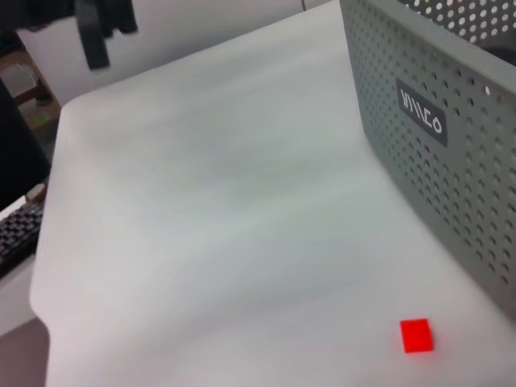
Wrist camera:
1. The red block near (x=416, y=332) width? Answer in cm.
I'd put it at 1.6 centimeters.
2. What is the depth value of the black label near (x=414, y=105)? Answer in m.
I'd say 0.271 meters.
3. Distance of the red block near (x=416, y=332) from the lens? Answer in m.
Somewhere near 0.275 meters.
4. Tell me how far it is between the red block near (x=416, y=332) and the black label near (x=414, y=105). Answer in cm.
About 12.7 centimeters apart.
